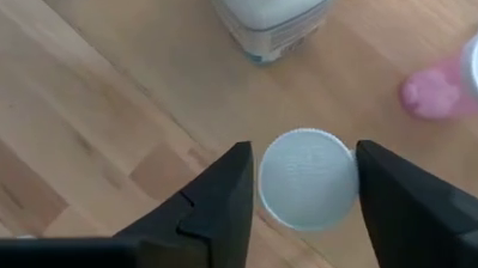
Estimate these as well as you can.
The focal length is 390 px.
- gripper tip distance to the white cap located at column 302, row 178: 0.8 centimetres
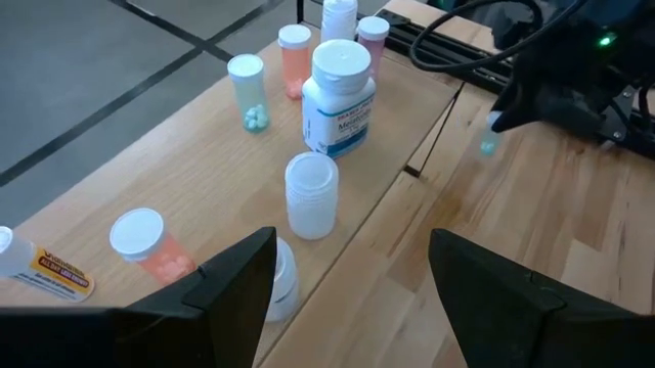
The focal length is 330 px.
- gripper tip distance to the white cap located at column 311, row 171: 9.4 centimetres
